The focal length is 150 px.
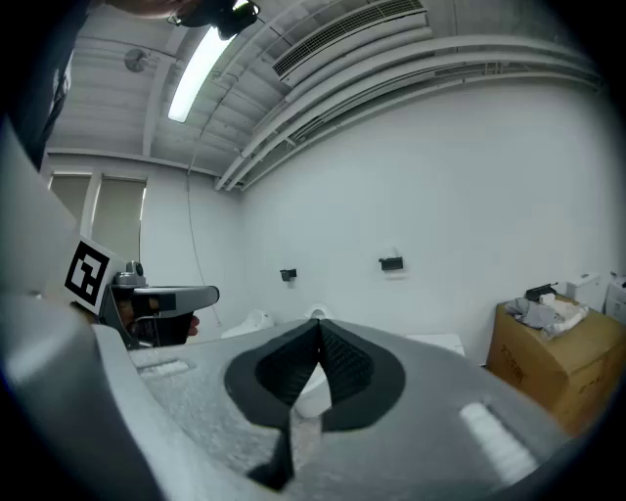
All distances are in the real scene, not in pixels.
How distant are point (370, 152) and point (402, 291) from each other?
1271 millimetres

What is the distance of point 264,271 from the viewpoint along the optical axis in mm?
2088

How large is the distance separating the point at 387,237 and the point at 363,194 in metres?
0.443

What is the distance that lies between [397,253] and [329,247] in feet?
2.105

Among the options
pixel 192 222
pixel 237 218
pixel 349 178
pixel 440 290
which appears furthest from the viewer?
pixel 237 218

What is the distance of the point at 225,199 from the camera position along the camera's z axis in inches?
90.06

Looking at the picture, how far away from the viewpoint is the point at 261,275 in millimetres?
2130

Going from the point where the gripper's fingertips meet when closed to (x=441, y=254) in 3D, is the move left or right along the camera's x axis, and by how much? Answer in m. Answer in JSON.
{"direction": "right", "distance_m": 0.962}

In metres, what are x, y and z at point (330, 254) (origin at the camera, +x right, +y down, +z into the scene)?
(0.154, 0.071, 1.465)

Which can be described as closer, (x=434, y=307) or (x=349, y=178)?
(x=434, y=307)

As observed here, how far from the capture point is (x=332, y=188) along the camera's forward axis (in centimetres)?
144.1

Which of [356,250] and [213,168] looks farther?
[213,168]

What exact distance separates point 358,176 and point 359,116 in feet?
2.148

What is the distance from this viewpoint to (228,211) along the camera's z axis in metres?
2.299

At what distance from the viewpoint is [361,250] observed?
4.203ft

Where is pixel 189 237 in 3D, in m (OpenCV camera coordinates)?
(-1.782, -0.149, 1.732)

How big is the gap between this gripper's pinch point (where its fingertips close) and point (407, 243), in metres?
1.213

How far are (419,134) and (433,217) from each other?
75.1 centimetres

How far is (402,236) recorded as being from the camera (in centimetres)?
108.2

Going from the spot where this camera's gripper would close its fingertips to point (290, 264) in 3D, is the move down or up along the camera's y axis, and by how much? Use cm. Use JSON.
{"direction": "down", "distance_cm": 15.4}

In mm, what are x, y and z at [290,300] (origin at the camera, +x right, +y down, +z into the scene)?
(-312, 673, 1797)

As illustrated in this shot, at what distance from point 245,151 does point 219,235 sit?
132.9cm

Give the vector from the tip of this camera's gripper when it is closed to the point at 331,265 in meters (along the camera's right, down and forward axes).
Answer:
(0.171, 0.126, 1.352)

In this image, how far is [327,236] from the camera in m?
1.479

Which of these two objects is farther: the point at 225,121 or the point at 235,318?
the point at 235,318

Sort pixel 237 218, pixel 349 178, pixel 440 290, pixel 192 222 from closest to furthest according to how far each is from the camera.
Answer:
pixel 440 290, pixel 349 178, pixel 192 222, pixel 237 218

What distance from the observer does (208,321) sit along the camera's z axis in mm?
1685
